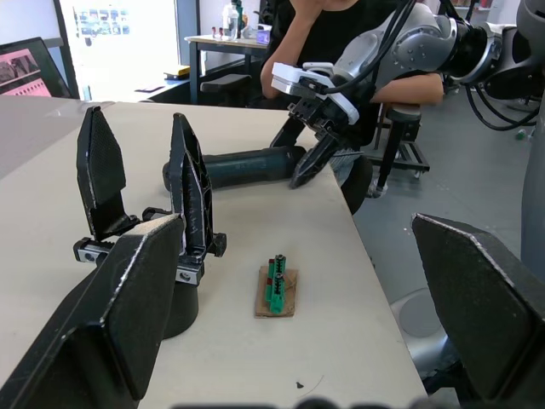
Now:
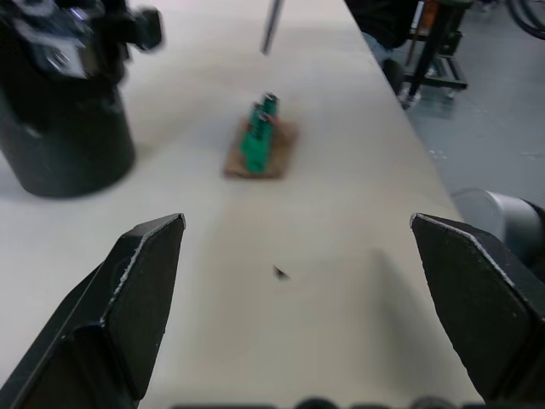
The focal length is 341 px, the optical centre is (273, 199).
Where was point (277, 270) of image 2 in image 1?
[298, 384]
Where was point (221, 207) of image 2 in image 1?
[259, 340]
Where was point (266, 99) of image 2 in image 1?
[278, 259]
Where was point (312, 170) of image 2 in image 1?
[310, 308]
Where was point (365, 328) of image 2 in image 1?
out of view
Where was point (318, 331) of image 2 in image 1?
out of view
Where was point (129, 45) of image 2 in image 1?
[209, 253]
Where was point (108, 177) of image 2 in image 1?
[187, 323]
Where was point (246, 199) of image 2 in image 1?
[273, 333]
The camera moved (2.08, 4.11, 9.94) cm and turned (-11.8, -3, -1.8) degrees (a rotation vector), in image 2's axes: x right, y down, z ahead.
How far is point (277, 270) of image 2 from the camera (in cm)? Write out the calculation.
In image 1: (298, 384)
Lens distortion: small
Corrected for the turn = (298, 384) rotated by (11.8, 3, 1.8) degrees = (309, 303)
Shift in y = 303 - 270 = 33 px
Pixels from centre = 303 - 199 = 104 px
Depth = (focal length · move down - pixels from centre · move ahead) / shift = (341 · 4.11 - 104 · 9.94) / 33 = (1401.51 - 1033.76) / 33 = 367.75 / 33 = 11.1 cm
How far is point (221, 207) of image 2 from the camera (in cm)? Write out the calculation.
In image 1: (259, 340)
Lens distortion: small
Corrected for the turn = (259, 340) rotated by (11.8, 3, 1.8) degrees = (274, 263)
Shift in y = 263 - 207 = 56 px
Pixels from centre = 263 - 199 = 64 px
Depth = (focal length · move down - pixels from centre · move ahead) / shift = (341 · 4.11 - 64 · 9.94) / 56 = (1401.51 - 636.16) / 56 = 765.35 / 56 = 13.7 cm
